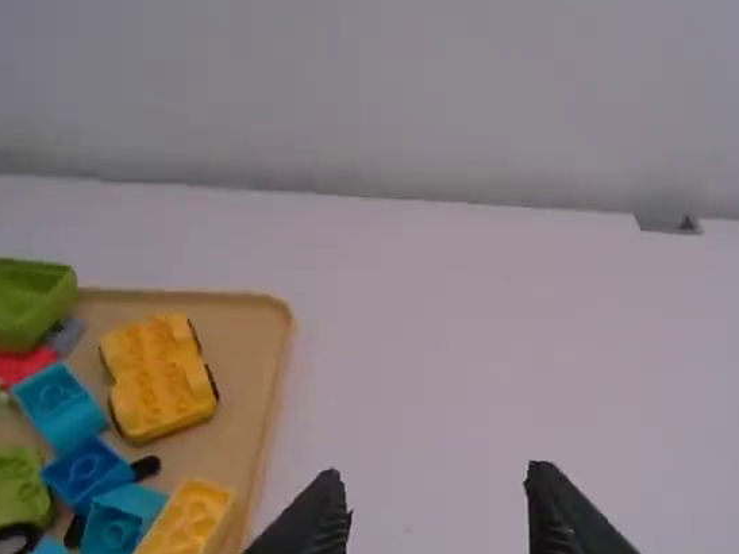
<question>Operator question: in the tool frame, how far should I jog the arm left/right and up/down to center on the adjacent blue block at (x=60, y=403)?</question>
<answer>0.235m to the left; 0.127m down</answer>
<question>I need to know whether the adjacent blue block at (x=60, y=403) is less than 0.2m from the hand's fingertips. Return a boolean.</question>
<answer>false</answer>
